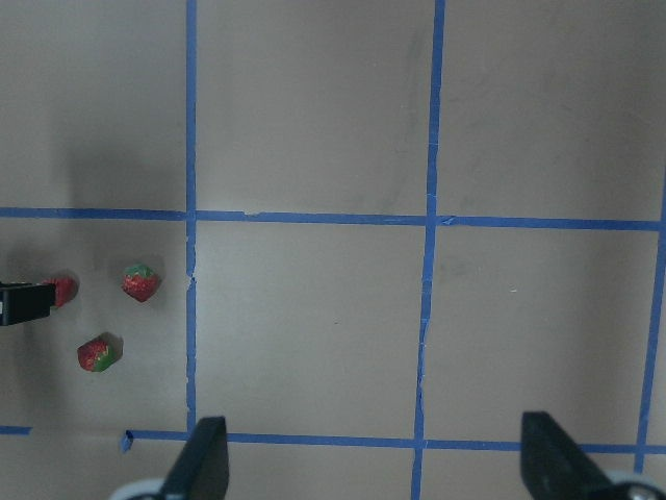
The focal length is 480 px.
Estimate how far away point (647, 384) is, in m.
0.501
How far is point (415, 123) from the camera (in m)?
0.474
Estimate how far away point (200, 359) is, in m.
0.507
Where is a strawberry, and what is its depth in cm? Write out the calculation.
Pixel: (142, 280)
Edge pixels: (125, 272), (154, 291)
Size in the image = √((154 - 125)² + (291 - 272)²) = 35 px
Actual size ≈ 3.4 cm
Depth = focal length × actual size / size in the image = 480 × 3.4 / 35 = 46.6 cm
